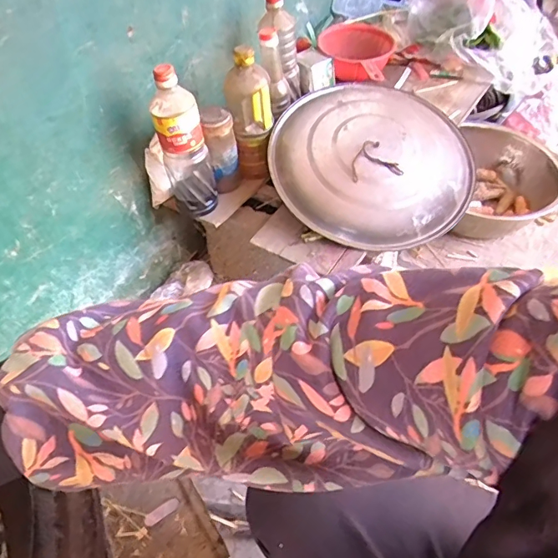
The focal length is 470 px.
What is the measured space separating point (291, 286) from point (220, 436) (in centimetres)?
9.5

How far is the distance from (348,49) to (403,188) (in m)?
0.54

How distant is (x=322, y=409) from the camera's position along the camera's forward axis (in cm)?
22.4

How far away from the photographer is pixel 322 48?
3.878 ft

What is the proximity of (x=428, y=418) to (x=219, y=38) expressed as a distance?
3.015 ft

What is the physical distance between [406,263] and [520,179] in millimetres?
396

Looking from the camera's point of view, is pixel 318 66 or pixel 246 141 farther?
pixel 318 66

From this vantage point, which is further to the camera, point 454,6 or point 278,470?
point 454,6

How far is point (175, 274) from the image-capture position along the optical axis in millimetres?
1051

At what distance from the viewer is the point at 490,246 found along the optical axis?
1.07m

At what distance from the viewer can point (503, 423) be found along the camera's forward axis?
0.18m

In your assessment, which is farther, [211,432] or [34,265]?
[34,265]

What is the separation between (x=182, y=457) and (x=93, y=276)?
2.301 ft

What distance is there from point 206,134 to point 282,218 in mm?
196

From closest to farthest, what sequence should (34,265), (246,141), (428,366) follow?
(428,366), (34,265), (246,141)

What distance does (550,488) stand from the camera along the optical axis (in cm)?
15.8

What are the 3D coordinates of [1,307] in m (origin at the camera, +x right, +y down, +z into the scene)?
(-0.435, 0.045, 0.737)

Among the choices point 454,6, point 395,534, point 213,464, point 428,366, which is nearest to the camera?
point 428,366

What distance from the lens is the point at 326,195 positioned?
2.655 ft

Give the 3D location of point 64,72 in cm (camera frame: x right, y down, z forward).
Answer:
(-30.8, -29.8, 67.7)

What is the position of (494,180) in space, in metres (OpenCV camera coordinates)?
(0.529, -0.244, 1.158)

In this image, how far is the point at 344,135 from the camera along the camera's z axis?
0.84 metres

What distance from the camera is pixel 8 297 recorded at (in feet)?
2.43
